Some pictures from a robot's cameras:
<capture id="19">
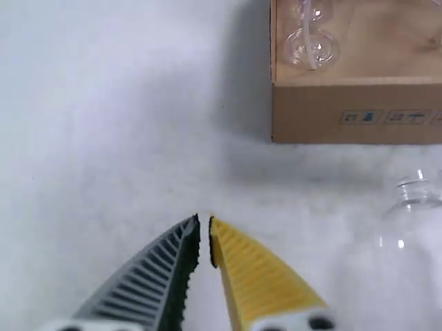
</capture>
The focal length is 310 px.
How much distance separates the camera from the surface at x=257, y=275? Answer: 9.6 centimeters.
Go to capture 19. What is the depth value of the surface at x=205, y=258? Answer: 17.2 centimeters.
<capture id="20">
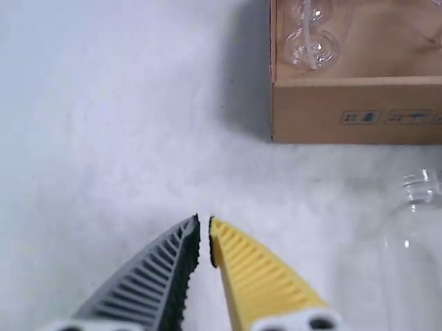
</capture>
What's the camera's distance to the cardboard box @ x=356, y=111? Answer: 16.3 centimeters.
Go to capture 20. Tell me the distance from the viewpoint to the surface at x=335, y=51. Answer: 22.5 centimeters.
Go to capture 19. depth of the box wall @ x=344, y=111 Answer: 16.4 centimeters.
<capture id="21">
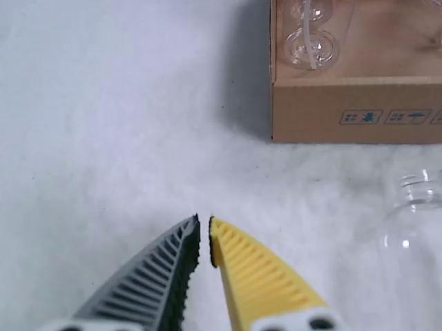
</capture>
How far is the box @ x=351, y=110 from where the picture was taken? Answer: 16.2 centimeters.
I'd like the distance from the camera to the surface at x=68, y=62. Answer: 26.2 centimeters.
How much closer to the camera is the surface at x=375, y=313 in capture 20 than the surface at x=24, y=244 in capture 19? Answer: 3.6 centimeters.
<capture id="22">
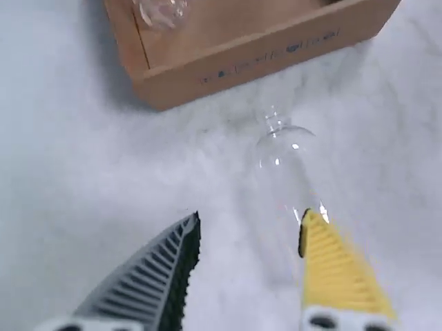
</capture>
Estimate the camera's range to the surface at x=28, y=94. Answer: 24.1 centimeters.
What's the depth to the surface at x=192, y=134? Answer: 22.3 centimeters.
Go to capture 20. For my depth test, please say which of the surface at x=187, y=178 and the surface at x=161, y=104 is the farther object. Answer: The surface at x=161, y=104.
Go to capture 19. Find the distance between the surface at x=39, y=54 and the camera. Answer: 27.2 centimeters.
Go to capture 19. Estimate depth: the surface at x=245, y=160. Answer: 20.0 centimeters.
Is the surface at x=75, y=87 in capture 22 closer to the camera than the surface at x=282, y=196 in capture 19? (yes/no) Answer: No.
